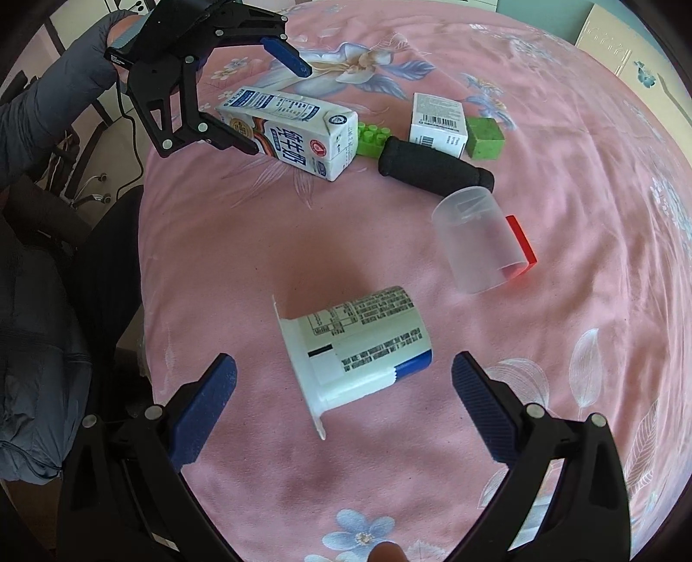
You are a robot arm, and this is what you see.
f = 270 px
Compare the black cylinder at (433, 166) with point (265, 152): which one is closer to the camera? The black cylinder at (433, 166).
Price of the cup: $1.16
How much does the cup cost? The cup costs $1.16.
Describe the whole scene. A surface covered with pink floral fabric holds several small items, including a white printed cup, a translucent cup, a carton, a small white box, green blocks and a black cylinder. A person in a dark puffy jacket is at the left, near a second black gripper at the upper left.
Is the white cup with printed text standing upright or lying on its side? The white cup is lying on its side.
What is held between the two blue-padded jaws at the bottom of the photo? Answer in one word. Nothing
